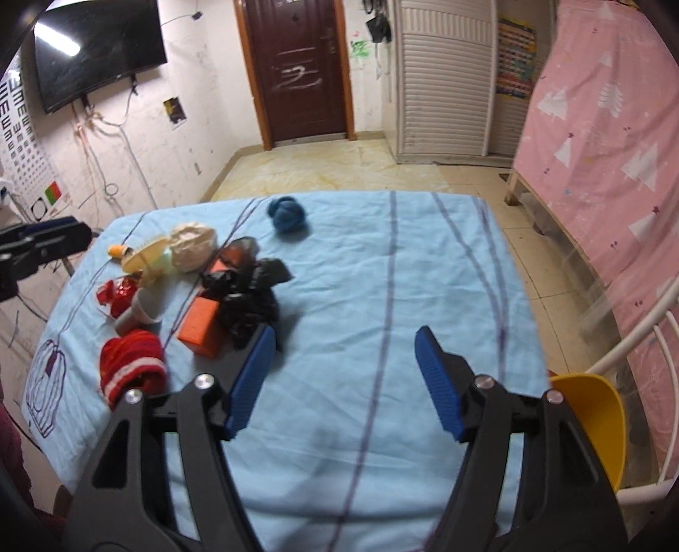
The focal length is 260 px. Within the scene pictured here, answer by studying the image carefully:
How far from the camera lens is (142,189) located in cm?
104.9

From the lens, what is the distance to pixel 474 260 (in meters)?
0.200

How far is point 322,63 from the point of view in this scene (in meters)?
1.773

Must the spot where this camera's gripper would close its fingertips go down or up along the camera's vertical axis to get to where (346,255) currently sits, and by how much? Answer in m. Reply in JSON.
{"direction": "up", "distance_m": 0.047}

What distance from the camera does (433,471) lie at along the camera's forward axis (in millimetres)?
104

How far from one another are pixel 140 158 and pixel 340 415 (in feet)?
5.074

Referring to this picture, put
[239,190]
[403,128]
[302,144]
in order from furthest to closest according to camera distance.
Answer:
[302,144] > [239,190] > [403,128]

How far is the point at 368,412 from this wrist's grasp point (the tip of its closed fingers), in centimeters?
4.9

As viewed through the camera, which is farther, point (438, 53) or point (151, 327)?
point (438, 53)

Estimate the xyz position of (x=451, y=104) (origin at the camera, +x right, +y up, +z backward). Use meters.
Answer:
(0.765, 1.160, -1.478)

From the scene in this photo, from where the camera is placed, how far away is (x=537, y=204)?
123.3 centimetres

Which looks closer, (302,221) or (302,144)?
(302,221)

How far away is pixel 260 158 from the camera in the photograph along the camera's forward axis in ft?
7.197

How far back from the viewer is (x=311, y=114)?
2135 mm

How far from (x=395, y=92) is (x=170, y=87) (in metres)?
1.535

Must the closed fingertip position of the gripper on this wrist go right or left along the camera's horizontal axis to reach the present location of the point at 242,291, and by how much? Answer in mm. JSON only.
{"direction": "left", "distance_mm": 66}

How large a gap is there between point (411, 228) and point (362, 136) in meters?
2.371

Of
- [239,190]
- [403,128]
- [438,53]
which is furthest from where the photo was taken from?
[239,190]

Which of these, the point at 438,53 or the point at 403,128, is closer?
the point at 438,53

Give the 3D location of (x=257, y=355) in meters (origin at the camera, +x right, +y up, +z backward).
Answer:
(-0.033, -0.033, -0.092)

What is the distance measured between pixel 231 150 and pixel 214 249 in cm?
241.3

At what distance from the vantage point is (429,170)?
1.772m

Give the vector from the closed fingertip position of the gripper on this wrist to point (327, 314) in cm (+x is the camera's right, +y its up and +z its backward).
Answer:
(-1.2, 0.4, -5.4)

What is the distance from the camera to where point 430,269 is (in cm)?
19.9

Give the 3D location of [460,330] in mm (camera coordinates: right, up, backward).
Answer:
(80, -43, -163)

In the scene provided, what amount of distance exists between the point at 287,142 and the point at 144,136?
4.943 ft

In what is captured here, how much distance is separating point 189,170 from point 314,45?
1492 mm
